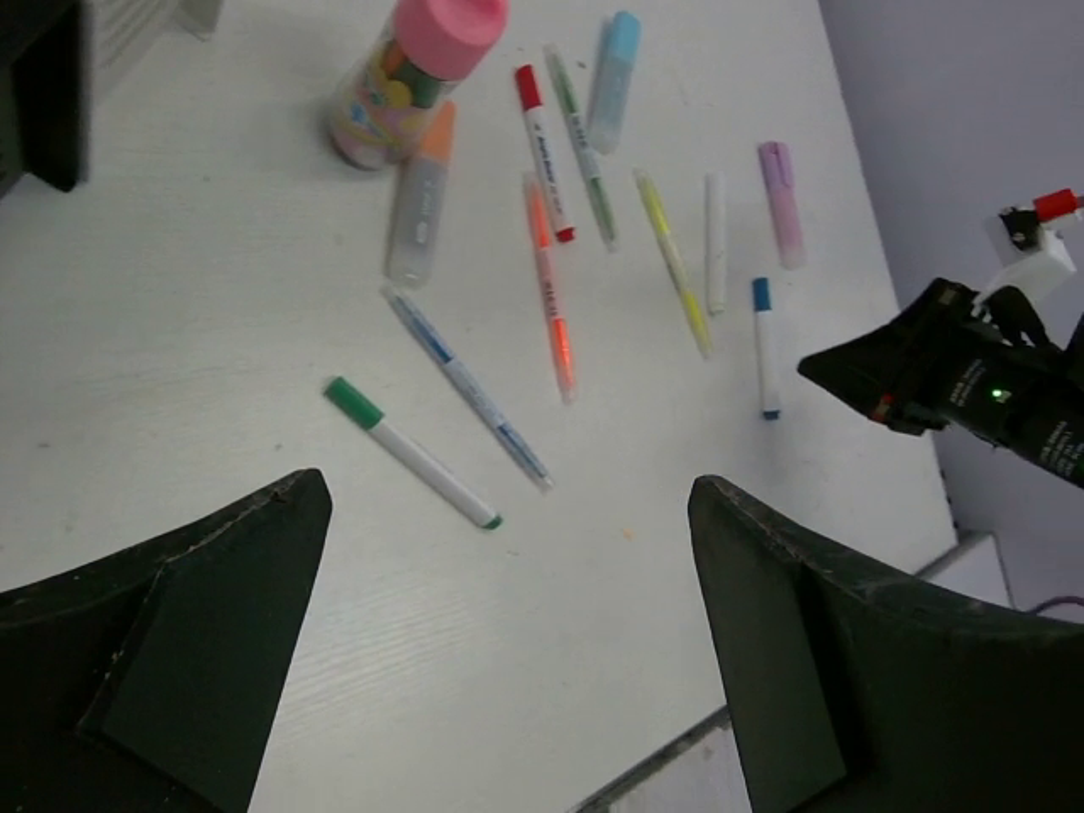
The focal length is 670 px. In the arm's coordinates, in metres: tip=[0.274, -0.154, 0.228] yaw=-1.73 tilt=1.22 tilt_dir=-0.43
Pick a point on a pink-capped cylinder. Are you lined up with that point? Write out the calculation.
Pink-capped cylinder: pixel (434, 41)
Going straight down, the gripper lands at: (265, 536)
Gap right in the image ≈ 0.019 m
Gap up in the image ≈ 0.202 m
Image right, in the arm's axes = (cos(yaw), sin(yaw)) = (cos(-1.73), sin(-1.73)) = (-0.159, -0.987)
Image up, in the arm's axes = (-sin(yaw), cos(yaw)) = (0.987, -0.159)
Move = gap right × image right + gap up × image up = 0.019 × (-0.159, -0.987) + 0.202 × (0.987, -0.159) = (0.196, -0.051) m
Goal = tip + move = (0.274, -0.154) + (0.196, -0.051) = (0.470, -0.205) m
Length of the move = √(0.196² + (-0.051)²) = 0.203 m
Lined up (within 0.02 m)? 0.203 ≥ 0.02, so no
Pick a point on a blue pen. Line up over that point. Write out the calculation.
Blue pen: pixel (464, 381)
Going straight down, the gripper lands at: (265, 536)
Gap right in the image ≈ 0.100 m
Gap up in the image ≈ 0.091 m
Image right, in the arm's axes = (cos(yaw), sin(yaw)) = (cos(-1.73), sin(-1.73)) = (-0.159, -0.987)
Image up, in the arm's axes = (-sin(yaw), cos(yaw)) = (0.987, -0.159)
Move = gap right × image right + gap up × image up = 0.100 × (-0.159, -0.987) + 0.091 × (0.987, -0.159) = (0.074, -0.113) m
Goal = tip + move = (0.274, -0.154) + (0.074, -0.113) = (0.348, -0.267) m
Length of the move = √(0.074² + (-0.113)²) = 0.135 m
Lined up to begin with (within 0.02 m)? 0.135 ≥ 0.02, so no
